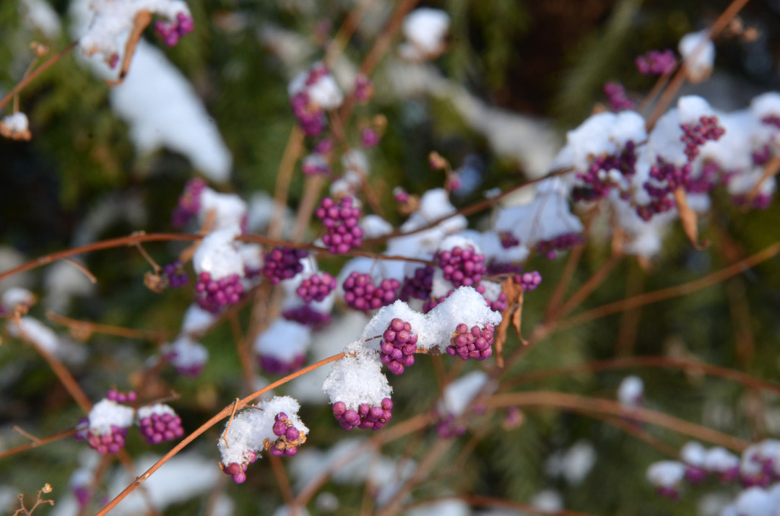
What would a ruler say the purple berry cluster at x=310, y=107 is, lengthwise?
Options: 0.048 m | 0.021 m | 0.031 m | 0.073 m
0.031 m
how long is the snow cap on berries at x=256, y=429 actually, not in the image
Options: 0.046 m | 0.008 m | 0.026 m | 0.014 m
0.026 m
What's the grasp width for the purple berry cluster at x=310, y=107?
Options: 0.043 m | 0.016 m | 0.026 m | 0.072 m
0.016 m
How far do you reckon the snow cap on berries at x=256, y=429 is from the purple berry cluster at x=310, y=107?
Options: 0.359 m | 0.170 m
0.170 m
